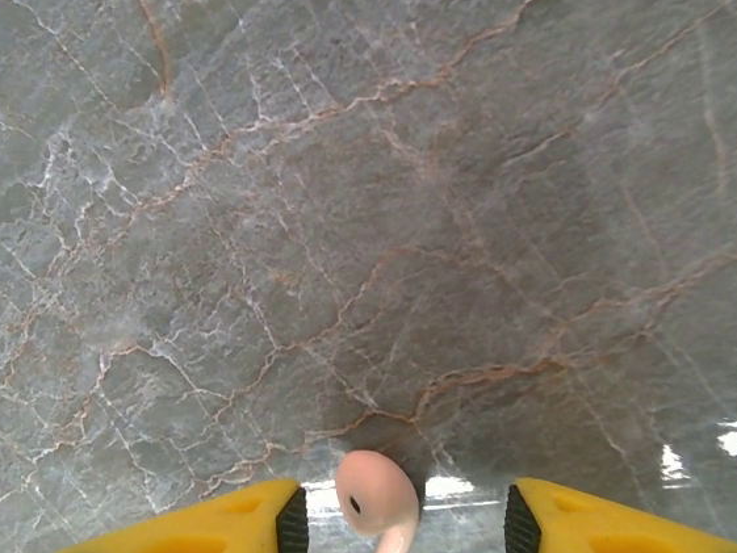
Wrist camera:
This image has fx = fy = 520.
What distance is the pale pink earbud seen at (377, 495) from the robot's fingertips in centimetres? 0.6 centimeters
